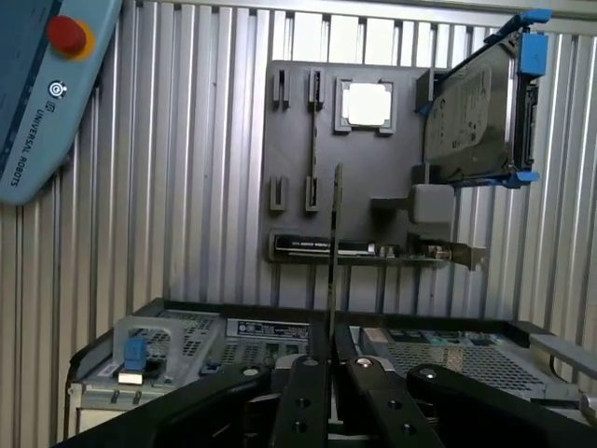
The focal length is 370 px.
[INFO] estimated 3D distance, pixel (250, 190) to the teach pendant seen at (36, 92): 22.4 centimetres
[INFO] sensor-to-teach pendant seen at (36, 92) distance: 34.7 centimetres
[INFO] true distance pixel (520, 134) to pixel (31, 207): 46.5 centimetres
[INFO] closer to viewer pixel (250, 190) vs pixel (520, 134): Pixel (520, 134)
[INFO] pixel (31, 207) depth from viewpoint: 39.1 centimetres
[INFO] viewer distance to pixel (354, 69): 39.2 centimetres
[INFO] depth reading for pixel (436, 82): 36.7 centimetres
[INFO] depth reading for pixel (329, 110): 39.1 centimetres
